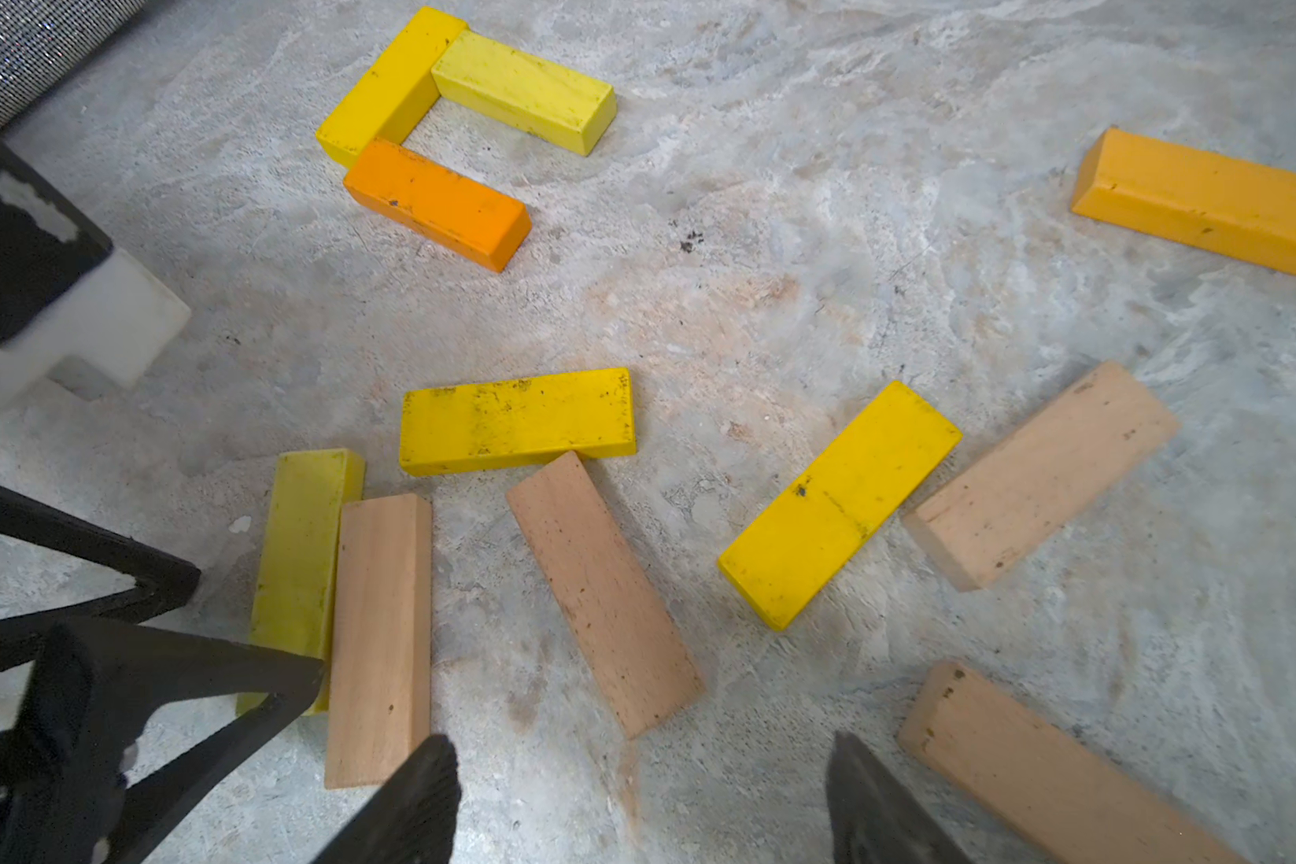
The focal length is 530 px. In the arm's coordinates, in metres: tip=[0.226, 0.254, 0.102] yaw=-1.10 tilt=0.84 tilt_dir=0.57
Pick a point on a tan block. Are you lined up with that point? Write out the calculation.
Tan block: at (604, 592)
Spot straight below the gripper: (661, 721)
Gap right in the picture ≈ -0.019 m
Gap up in the picture ≈ 0.037 m
Picture right, in the arm's axes = (cos(yaw), sin(yaw)) = (cos(-1.10), sin(-1.10)) = (0.454, -0.891)
Picture up, in the arm's axes = (-sin(yaw), cos(yaw)) = (0.891, 0.454)
Move = gap right × picture right + gap up × picture up = -0.019 × (0.454, -0.891) + 0.037 × (0.891, 0.454) = (0.024, 0.034) m
New position = tip + move = (0.226, 0.254) + (0.024, 0.034) = (0.250, 0.288) m
Distance to move = √(0.024² + 0.034²) = 0.042 m
Lined up (within 0.02 m)? 0.042 ≥ 0.02, so no
